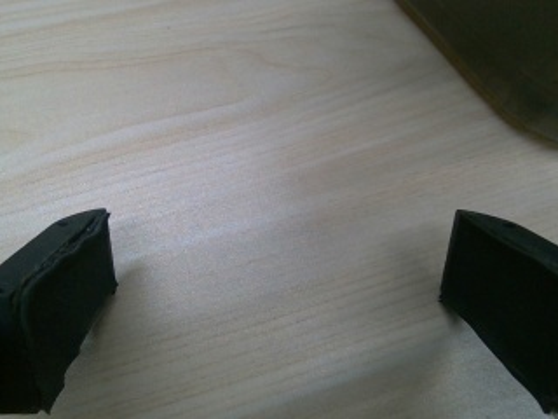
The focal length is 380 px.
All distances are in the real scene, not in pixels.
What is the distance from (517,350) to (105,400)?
8.9cm

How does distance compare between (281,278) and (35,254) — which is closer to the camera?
(35,254)

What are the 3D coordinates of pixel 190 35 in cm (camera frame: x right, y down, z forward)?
(-3.4, -6.7, 14.3)

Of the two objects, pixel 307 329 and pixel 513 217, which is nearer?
pixel 307 329

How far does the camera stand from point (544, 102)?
0.435 ft

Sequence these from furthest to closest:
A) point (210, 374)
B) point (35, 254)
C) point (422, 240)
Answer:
1. point (422, 240)
2. point (210, 374)
3. point (35, 254)

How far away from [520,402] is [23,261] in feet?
0.374

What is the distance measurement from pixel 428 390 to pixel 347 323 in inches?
0.94

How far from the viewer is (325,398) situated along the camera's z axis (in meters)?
0.092

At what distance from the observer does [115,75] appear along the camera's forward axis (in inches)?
5.20

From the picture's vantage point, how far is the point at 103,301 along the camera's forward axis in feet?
0.276

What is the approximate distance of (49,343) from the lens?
0.203 feet

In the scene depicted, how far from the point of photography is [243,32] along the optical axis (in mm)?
145

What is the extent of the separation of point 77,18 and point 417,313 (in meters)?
0.162

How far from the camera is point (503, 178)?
0.125 meters

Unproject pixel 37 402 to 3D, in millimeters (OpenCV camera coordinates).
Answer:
(-40, 32, 59)

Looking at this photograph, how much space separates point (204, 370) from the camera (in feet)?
0.302

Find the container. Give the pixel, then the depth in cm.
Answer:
(520, 70), 13.5 cm
